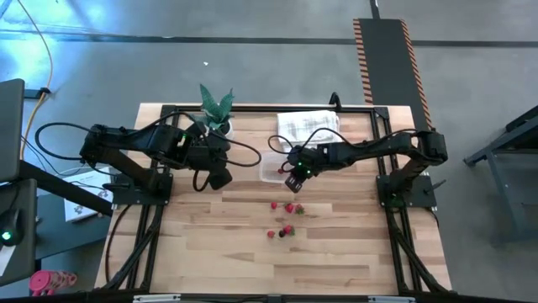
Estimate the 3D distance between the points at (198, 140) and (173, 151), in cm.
16.2
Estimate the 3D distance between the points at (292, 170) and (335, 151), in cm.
20.7
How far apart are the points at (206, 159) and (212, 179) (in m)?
0.140
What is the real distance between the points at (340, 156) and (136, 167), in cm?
62.4
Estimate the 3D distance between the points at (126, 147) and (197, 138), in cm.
18.5
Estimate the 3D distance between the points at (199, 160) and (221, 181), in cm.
12.8
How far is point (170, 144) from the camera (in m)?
0.562
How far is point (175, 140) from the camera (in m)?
0.574
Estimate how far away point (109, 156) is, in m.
0.713
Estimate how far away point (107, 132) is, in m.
0.611
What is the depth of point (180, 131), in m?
0.590
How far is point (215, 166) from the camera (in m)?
0.587
